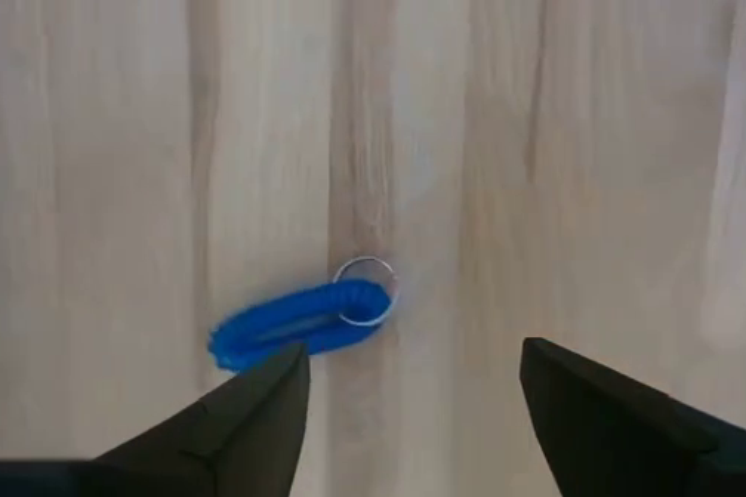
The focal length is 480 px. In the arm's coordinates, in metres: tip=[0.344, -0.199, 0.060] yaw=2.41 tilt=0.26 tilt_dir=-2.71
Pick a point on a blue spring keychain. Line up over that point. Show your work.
Blue spring keychain: pixel (330, 315)
Where the gripper would land: (380, 310)
Error right in the picture ≈ -0.017 m
Error up in the picture ≈ -0.002 m
Picture right, in the arm's axes = (cos(yaw), sin(yaw)) = (cos(2.41), sin(2.41)) = (-0.744, 0.668)
Picture up, in the arm's axes = (-sin(yaw), cos(yaw)) = (-0.668, -0.744)
Move = error right · picture right + error up · picture up = -0.017 · (-0.744, 0.668) + (-0.002) · (-0.668, -0.744) = (0.014, -0.010) m
Target = tip + move = (0.344, -0.199) + (0.014, -0.010) = (0.358, -0.209) m
Length of the move = √(0.014² + (-0.010)²) = 0.017 m
Already lined up (within 0.02 m)? 0.017 < 0.02, so yes
